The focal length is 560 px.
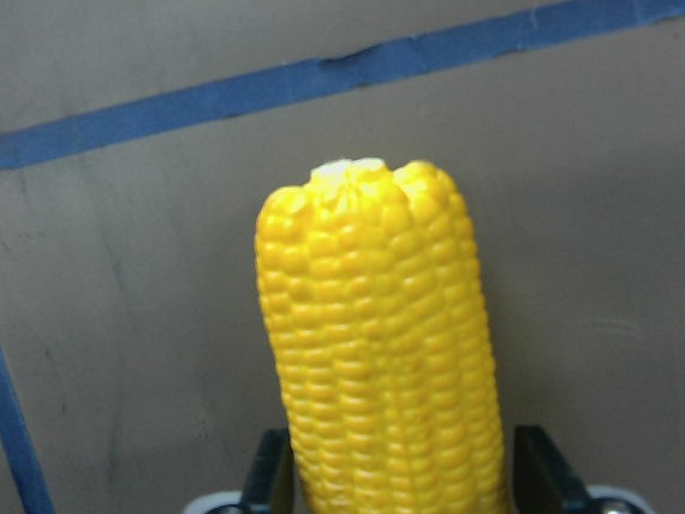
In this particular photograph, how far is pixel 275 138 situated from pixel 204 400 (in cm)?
8.1

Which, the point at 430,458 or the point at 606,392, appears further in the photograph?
the point at 606,392

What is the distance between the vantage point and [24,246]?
0.547 feet

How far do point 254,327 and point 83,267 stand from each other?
0.053 m

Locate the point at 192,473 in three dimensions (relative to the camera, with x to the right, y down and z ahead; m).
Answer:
(-0.046, 0.067, 0.174)

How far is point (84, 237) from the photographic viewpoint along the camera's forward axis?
0.164 metres

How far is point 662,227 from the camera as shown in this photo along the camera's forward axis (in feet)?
0.474

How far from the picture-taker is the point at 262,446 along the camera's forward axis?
0.145 metres

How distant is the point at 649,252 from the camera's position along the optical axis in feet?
0.479

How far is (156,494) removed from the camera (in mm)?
177

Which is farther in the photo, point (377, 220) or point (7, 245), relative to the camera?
point (7, 245)

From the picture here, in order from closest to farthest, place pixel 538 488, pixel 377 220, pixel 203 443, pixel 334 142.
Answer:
pixel 377 220, pixel 538 488, pixel 334 142, pixel 203 443

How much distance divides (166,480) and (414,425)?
9.9 centimetres

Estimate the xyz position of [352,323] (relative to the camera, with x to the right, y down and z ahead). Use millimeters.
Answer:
(2, 13, 111)

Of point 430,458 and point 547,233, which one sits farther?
point 547,233

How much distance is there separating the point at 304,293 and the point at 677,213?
0.102m

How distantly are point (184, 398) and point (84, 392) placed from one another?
0.032 meters

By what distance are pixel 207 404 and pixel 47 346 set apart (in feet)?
0.171

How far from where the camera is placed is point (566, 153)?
144 mm

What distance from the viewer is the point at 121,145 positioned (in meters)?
0.158

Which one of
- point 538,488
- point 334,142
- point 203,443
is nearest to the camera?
point 538,488

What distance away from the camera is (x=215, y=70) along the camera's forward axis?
0.151 m

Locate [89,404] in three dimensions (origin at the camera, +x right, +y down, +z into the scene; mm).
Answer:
(-78, 45, 174)
